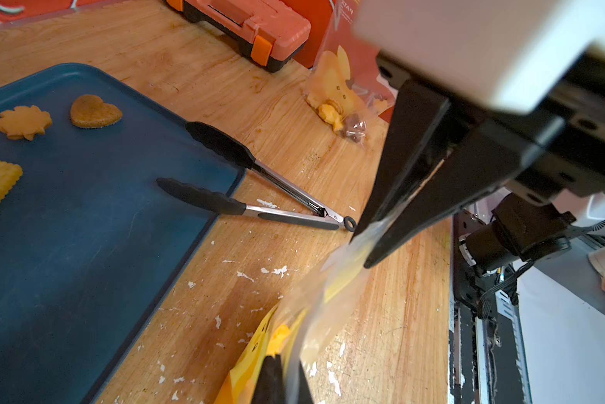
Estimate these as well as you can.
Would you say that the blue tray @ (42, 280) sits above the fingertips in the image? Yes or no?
Yes
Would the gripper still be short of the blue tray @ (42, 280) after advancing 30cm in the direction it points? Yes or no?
No
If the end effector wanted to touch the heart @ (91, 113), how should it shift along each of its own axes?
Left 230mm, up 55mm and forward 267mm
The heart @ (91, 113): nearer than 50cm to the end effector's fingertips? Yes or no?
Yes
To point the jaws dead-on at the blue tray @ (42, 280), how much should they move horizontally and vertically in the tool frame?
Left 206mm and down 53mm
